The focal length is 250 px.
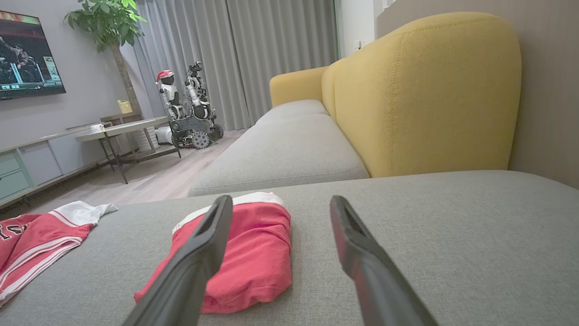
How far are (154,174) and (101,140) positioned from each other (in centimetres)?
84.4

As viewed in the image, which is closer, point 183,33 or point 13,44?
point 13,44

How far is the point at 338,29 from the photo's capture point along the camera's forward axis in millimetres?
3394

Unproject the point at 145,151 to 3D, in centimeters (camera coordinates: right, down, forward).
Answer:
(-196.6, -16.1, 331.3)

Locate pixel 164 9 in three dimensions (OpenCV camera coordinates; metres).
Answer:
(-1.799, -2.208, 3.600)

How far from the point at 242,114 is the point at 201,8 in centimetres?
155.2

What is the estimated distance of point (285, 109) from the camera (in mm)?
2267

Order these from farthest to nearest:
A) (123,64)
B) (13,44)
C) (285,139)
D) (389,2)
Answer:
(123,64) → (13,44) → (389,2) → (285,139)

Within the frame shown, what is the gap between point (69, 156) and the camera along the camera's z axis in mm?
2136

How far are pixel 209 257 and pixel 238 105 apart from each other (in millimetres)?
4025

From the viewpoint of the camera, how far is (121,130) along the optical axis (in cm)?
202.9

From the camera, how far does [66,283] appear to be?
0.312 meters

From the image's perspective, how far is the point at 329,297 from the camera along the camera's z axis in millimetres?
239

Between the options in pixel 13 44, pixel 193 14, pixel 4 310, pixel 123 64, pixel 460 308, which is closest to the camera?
pixel 460 308

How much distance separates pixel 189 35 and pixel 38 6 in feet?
5.652

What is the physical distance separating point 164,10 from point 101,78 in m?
1.374

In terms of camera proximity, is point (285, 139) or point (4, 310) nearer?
point (4, 310)

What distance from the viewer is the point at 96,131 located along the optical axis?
1.974 metres

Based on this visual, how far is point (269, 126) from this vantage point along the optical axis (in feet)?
4.665

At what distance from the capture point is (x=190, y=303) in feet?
0.210

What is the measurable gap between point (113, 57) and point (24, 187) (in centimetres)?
209.6

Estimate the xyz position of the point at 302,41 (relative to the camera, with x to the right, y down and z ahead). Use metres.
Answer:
(0.177, -1.689, 3.593)

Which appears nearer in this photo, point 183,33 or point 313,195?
point 313,195
